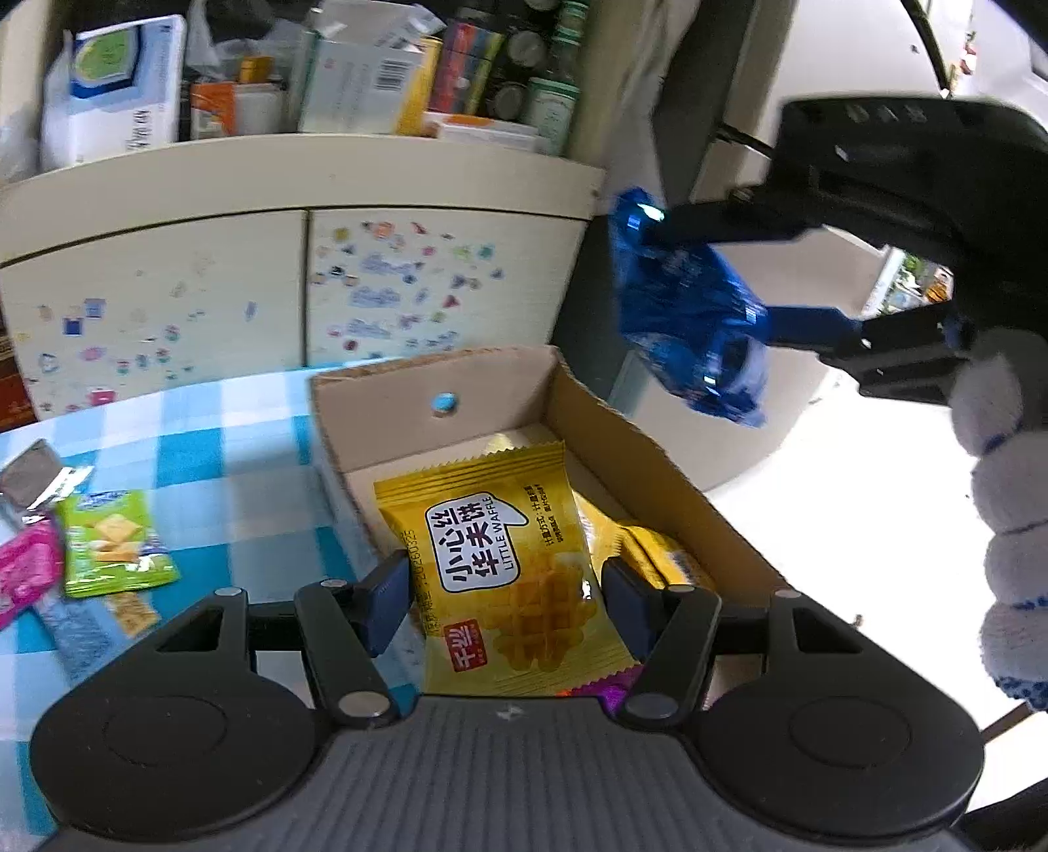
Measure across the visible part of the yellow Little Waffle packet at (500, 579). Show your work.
Physical size ~ 5.1 cm
Edges: (417, 600), (588, 557)
Size in pixels = sqrt((588 - 417)**2 + (600 - 557)**2) = 176 px
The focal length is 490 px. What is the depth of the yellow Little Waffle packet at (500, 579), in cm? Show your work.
Distance from the camera = focal length * physical size / size in pixels = 490 * 5.1 / 176 = 14.2 cm
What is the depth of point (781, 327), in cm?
16.2
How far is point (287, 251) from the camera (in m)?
0.32
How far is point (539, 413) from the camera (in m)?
0.39
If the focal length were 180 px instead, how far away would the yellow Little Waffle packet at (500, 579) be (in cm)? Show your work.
Distance from the camera = focal length * physical size / size in pixels = 180 * 5.1 / 176 = 5.2 cm
